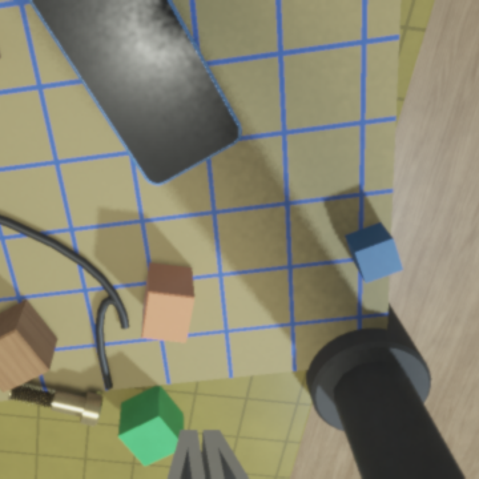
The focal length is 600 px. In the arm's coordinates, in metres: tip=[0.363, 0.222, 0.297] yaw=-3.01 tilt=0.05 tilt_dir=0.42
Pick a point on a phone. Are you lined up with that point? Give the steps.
Phone: at (145, 80)
Going straight down, the gripper lands at: (173, 93)
Gap right in the picture ≈ -0.017 m
Gap up in the picture ≈ 0.007 m
Picture right, in the arm's axes = (cos(yaw), sin(yaw)) = (cos(-3.01), sin(-3.01)) = (-0.991, -0.131)
Picture up, in the arm's axes = (-sin(yaw), cos(yaw)) = (0.131, -0.991)
Move = gap right * picture right + gap up * picture up = -0.017 * (-0.991, -0.131) + 0.007 * (0.131, -0.991) = (0.018, -0.005) m
Target = tip + move = (0.363, 0.222) + (0.018, -0.005) = (0.381, 0.217) m
Length of the move = sqrt(0.018^2 + (-0.005)^2) = 0.019 m
Lined up (within 0.02 m)? 0.019 < 0.02, so yes
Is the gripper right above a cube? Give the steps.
Cube: at (151, 425)
Going straight down, the gripper lands at: (173, 93)
Gap right in the picture ≈ -0.009 m
Gap up in the picture ≈ -0.242 m
Picture right, in the arm's axes = (cos(yaw), sin(yaw)) = (cos(-3.01), sin(-3.01)) = (-0.991, -0.131)
Picture up, in the arm's axes = (-sin(yaw), cos(yaw)) = (0.131, -0.991)
Move = gap right * picture right + gap up * picture up = -0.009 * (-0.991, -0.131) + (-0.242) * (0.131, -0.991) = (-0.023, 0.241) m
Target = tip + move = (0.363, 0.222) + (-0.023, 0.241) = (0.340, 0.463) m
Length of the move = sqrt((-0.023)^2 + 0.241^2) = 0.242 m
Lined up (within 0.02 m)? 0.242 >= 0.02, so no
